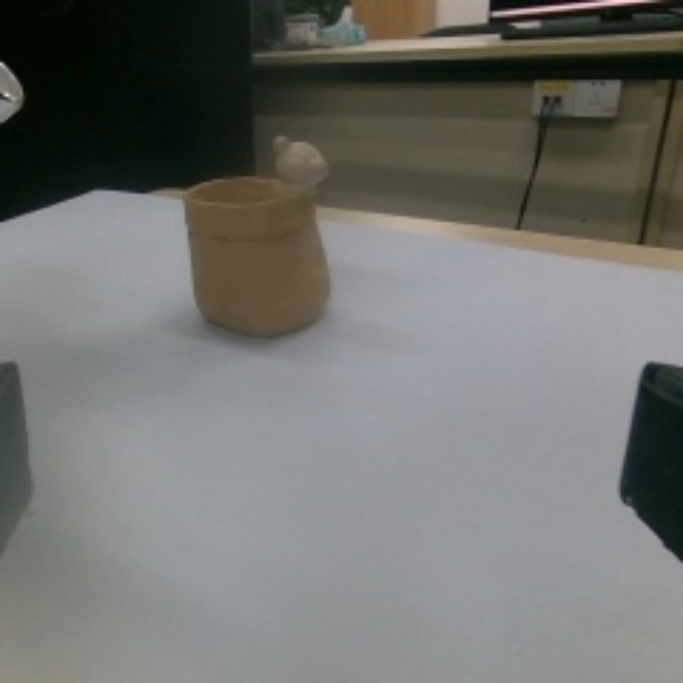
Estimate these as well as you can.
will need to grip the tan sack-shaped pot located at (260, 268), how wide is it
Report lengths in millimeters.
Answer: approximately 78 mm
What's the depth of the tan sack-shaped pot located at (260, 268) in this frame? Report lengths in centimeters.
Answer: approximately 34.1 cm
